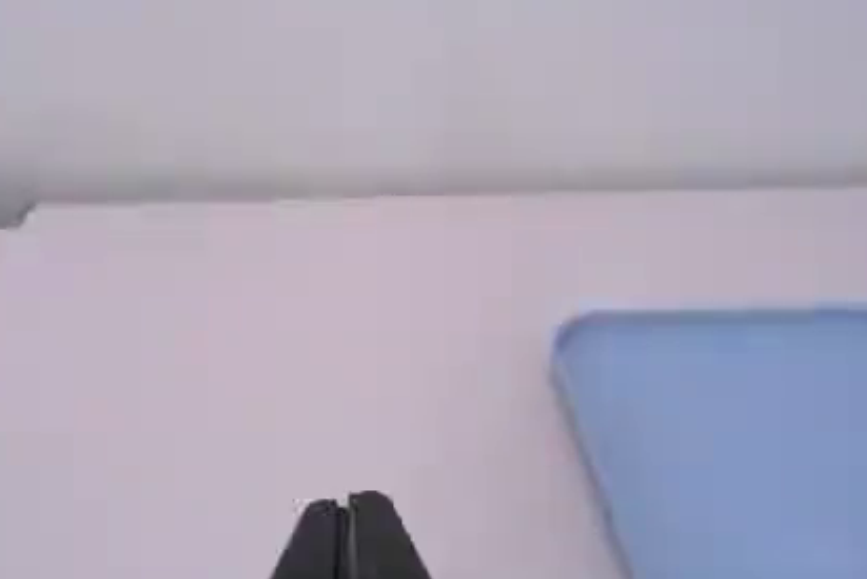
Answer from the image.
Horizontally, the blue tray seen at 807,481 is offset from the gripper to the right.
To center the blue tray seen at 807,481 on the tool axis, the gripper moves 19cm to the right and 17cm down.
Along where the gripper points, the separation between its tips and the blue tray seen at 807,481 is 20cm.
